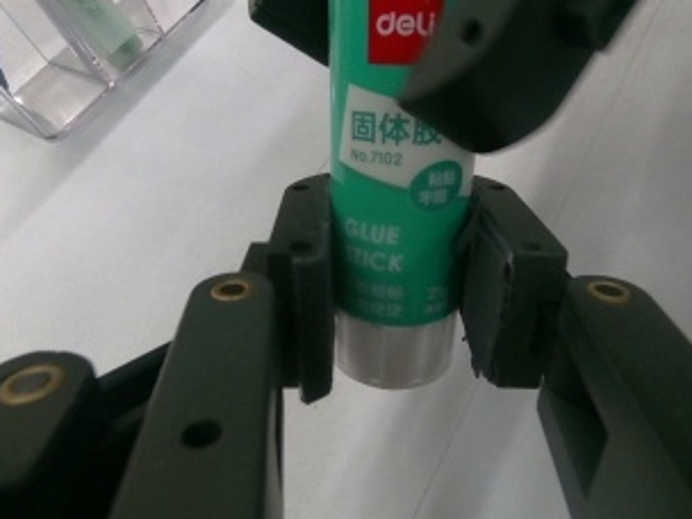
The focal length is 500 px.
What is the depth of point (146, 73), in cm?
25.9
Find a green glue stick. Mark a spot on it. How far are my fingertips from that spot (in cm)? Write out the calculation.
Where the fingertips would meet: pixel (381, 242), depth ≈ 10.8 cm
Green glue stick: pixel (401, 167), depth ≈ 8.9 cm
Ahead = object depth - fingertip depth = 8.9 - 10.8 = -1.9 cm
Right of the fingertips ≈ 0.3 cm
Down from the fingertips ≈ -1.3 cm
Straight-line distance = √(ahead² + right² + down²) = √((-1.9)² + 0.3² + (-1.3)²) = 2.3 cm
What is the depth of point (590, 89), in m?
0.202
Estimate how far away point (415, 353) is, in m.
0.106
